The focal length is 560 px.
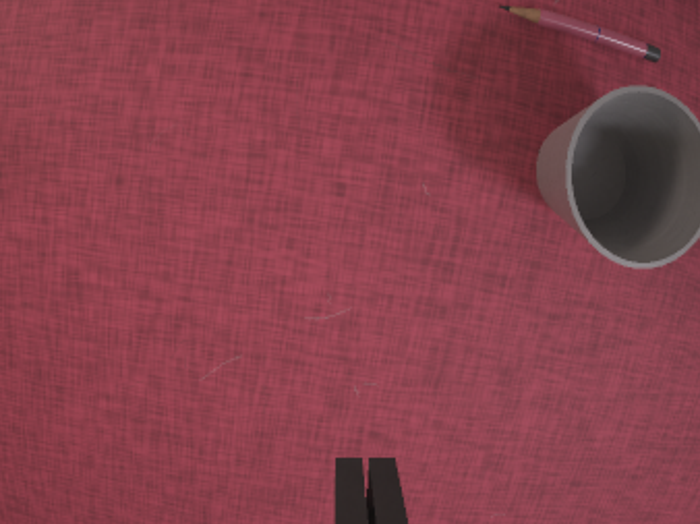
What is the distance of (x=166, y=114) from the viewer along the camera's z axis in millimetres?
315

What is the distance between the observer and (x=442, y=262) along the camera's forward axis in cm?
33.5

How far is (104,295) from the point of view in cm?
33.2

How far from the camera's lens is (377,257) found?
33.4cm

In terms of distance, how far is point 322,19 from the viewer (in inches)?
12.16

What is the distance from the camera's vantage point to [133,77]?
31.0 cm

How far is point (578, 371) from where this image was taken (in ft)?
1.150

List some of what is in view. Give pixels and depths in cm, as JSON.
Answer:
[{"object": "pen", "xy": [587, 32], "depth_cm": 30.3}, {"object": "cup", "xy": [630, 177], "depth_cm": 32.0}]

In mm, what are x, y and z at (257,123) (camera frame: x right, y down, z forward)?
(-52, -81, 318)

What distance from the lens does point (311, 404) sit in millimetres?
349
